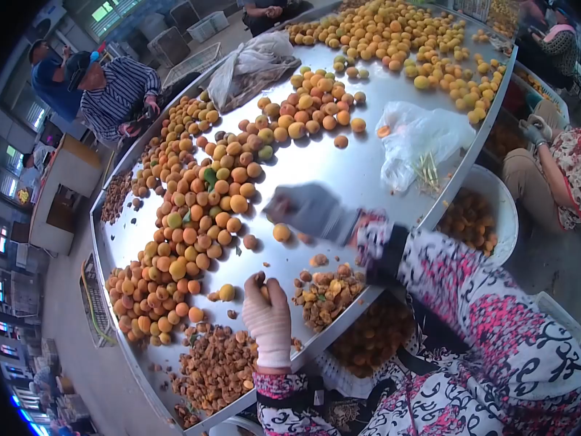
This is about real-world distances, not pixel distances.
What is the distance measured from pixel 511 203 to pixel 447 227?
22.9 centimetres

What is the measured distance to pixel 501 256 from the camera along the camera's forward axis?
391 millimetres

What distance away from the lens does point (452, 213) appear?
55.6 cm

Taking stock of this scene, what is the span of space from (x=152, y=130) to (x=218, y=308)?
81.0 cm

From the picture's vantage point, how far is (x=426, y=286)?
0.232 metres

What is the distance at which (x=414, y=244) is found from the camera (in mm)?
248

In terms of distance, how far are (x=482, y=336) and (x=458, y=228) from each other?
507mm

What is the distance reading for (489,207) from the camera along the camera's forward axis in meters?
0.478

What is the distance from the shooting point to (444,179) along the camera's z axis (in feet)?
1.382

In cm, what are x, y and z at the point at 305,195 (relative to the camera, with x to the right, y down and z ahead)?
(1.9, -2.9, 28.2)

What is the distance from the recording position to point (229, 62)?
0.693m

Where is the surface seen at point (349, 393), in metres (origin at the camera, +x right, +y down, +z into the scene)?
(0.162, 0.511, 0.484)

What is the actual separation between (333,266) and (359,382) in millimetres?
528

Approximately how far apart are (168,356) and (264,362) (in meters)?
0.410

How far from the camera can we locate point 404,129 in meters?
0.438

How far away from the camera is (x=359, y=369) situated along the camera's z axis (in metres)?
0.636

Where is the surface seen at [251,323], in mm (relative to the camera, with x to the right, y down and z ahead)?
(-64, 165, 318)

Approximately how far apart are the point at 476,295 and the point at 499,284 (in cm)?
3.3
